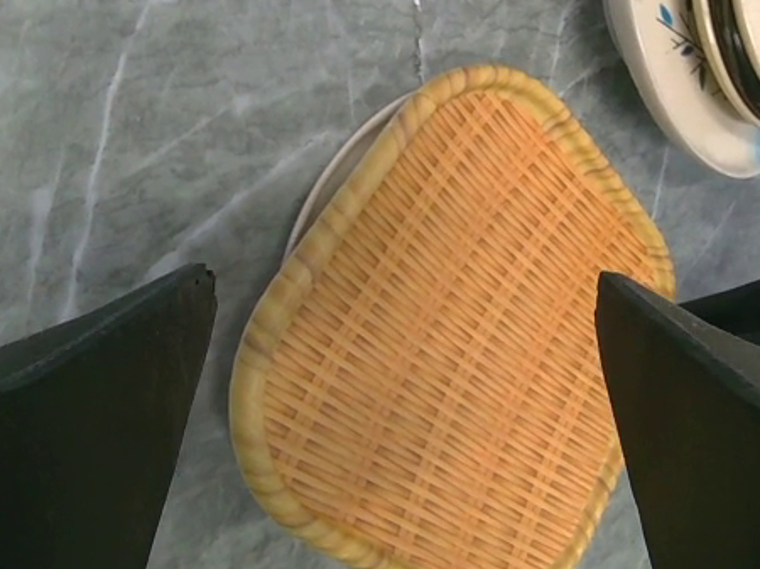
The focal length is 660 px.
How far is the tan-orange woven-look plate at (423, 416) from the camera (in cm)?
26.2
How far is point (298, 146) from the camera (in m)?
0.251
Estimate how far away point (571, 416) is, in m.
0.307
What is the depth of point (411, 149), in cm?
24.6
